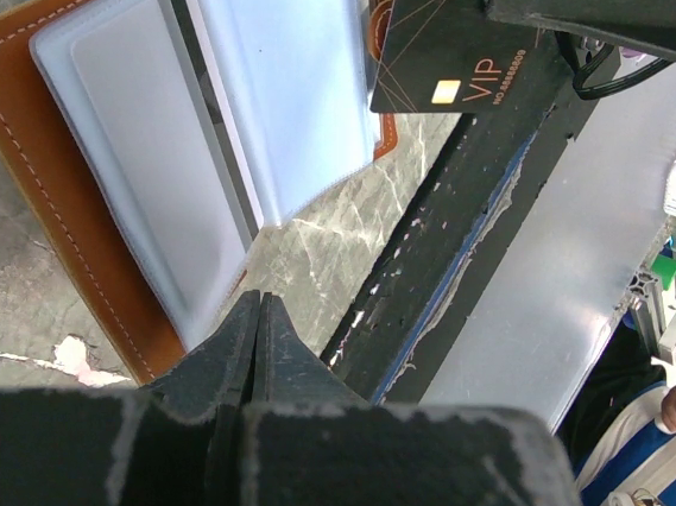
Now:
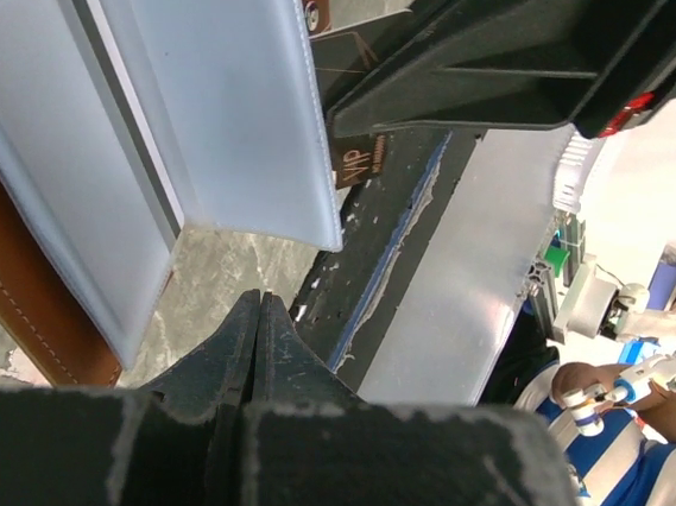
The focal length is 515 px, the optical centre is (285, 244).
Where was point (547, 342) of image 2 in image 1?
[651, 360]
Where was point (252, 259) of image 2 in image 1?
[305, 263]
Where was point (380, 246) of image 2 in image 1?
[450, 252]
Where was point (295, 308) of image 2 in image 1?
[351, 313]
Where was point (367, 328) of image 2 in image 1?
[432, 337]
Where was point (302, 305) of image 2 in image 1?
[359, 311]
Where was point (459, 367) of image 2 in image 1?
[540, 382]
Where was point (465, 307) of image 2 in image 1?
[549, 318]
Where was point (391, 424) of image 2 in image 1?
on the gripper
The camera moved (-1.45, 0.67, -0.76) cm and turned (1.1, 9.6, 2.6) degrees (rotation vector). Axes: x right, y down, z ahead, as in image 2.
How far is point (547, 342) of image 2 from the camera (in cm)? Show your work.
Same point in image 1: (651, 360)
Lens distortion: small
Without the rotation = (651, 360) rotated by (-1.1, -9.6, -2.6) degrees = (540, 345)
Parallax in x = 540 − 547 = -7 px, too small to triangulate
Depth by eye ≈ 109.9 cm
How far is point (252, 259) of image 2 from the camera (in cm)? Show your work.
Same point in image 1: (305, 263)
Lens distortion: small
Without the rotation = (305, 263) rotated by (-1.1, -9.6, -2.6) degrees = (219, 274)
Parallax in x = 219 − 252 = -33 px
Pixels from centre = 219 − 285 = -66 px
Depth = (focal length × move right − pixels from centre × move ahead) ÷ parallax = (515 × (-1.45) − (-66) × (-0.76)) ÷ (-33) = (-746.75 − 50.16) ÷ (-33) = -796.91 ÷ (-33) = 24.1 cm
